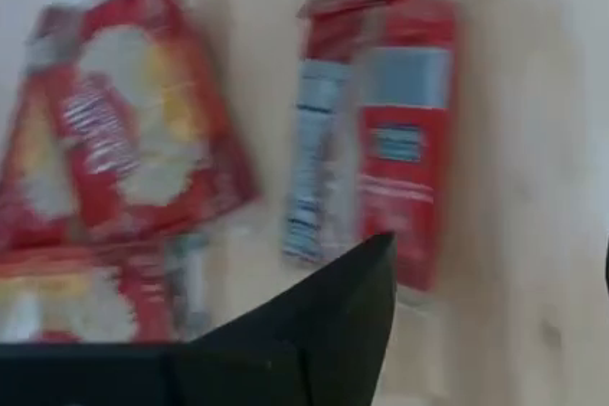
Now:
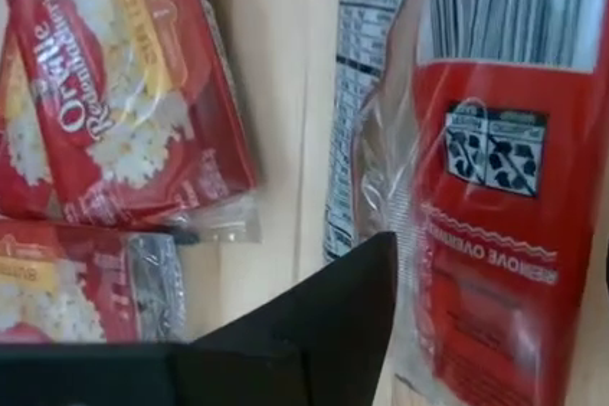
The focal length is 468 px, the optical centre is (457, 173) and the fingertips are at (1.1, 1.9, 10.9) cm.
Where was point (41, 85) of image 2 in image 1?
[69, 141]
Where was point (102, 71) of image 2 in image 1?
[132, 126]
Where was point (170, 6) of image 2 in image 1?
[194, 80]
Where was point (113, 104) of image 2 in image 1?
[141, 149]
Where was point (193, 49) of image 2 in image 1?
[212, 108]
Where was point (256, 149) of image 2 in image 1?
[252, 171]
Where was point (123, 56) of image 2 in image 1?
[152, 115]
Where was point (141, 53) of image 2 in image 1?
[169, 112]
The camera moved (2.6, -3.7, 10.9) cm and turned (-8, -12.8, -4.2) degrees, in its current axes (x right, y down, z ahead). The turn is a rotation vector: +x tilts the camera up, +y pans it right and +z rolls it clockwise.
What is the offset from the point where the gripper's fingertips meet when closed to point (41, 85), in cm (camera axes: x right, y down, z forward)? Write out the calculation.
Same point in image 1: (69, 141)
Lens distortion: small
Without the rotation = (69, 141) rotated by (8, 12.8, 4.2) degrees = (219, 62)
Shift in x = 219 − 41 = 178 px
Pixels from centre = 219 − 457 = -238 px
Depth = (focal length × move right − pixels from centre × move ahead) / shift = (468 × 2.6 − (-238) × 10.9) / 178 = (1216.8 − (-2594.2)) / 178 = 3811 / 178 = 21.4 cm
Right of the camera ≈ -19.3 cm
Down from the camera ≈ -4.1 cm
Offset = (right, down, depth) − fingertips = (-19.3, -4.1, 21.4) − (1.1, 1.9, 10.9) = (-20.4, -6.0, 10.5) cm
Between the fingers? no
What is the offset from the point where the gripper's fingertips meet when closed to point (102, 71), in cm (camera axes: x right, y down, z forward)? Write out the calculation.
Same point in image 1: (132, 126)
Lens distortion: small
Without the rotation = (132, 126) rotated by (8, 12.8, 4.2) degrees = (268, 50)
Shift in x = 268 − 102 = 166 px
Pixels from centre = 268 − 457 = -189 px
Depth = (focal length × move right − pixels from centre × move ahead) / shift = (468 × 2.6 − (-189) × 10.9) / 166 = (1216.8 − (-2060.1)) / 166 = 3276.9 / 166 = 19.7 cm
Right of the camera ≈ -15.1 cm
Down from the camera ≈ -4.4 cm
Offset = (right, down, depth) − fingertips = (-15.1, -4.4, 19.7) − (1.1, 1.9, 10.9) = (-16.2, -6.3, 8.8) cm
Between the fingers? no
